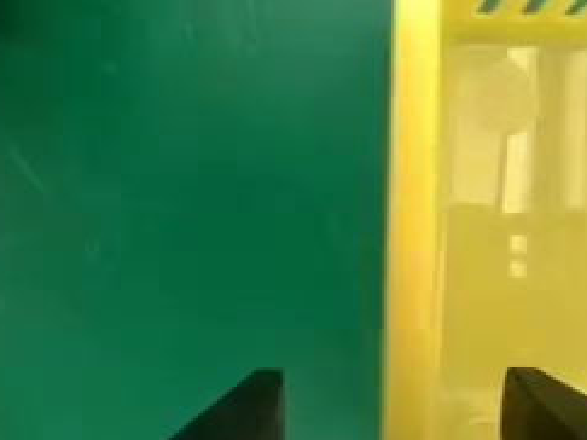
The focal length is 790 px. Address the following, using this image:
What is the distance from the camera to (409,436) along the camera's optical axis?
0.081 metres

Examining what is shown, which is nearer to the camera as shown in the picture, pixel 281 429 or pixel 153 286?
pixel 281 429

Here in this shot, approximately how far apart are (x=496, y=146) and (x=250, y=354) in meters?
0.057

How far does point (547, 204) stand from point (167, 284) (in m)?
0.069

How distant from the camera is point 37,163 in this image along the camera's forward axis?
0.451ft

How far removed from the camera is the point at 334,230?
0.452 ft

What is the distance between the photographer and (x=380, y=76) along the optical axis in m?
0.135

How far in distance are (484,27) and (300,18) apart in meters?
0.031

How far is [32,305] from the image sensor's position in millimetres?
140

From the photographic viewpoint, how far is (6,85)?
0.136 meters

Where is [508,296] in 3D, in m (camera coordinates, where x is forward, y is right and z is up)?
(0.140, 0.039, -0.014)

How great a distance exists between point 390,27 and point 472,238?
0.129 ft

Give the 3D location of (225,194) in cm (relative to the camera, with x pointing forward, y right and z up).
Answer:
(13.8, -1.2, 0.4)

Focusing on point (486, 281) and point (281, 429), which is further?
point (486, 281)

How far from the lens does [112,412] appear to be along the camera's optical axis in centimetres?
14.2

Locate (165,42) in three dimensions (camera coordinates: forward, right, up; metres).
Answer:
(0.135, -0.021, 0.030)

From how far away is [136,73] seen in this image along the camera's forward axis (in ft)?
0.445

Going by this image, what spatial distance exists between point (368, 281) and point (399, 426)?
5.9 centimetres

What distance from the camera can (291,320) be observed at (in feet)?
0.458

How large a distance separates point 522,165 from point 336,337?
0.148ft
